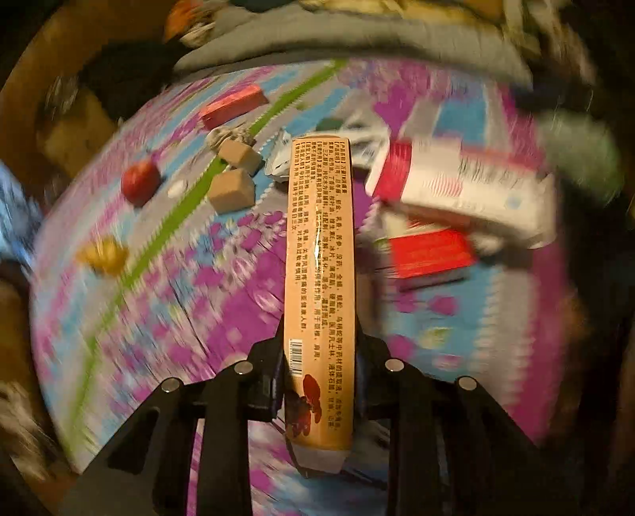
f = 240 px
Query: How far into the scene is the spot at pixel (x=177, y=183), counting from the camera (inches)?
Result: 13.1in
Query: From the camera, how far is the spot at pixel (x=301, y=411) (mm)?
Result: 80mm
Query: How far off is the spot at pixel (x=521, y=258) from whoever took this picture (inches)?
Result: 6.1in
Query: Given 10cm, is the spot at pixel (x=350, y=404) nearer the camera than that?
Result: yes
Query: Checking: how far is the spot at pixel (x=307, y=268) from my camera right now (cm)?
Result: 8.6cm
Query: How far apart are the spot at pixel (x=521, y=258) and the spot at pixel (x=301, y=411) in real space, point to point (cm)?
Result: 20.2cm
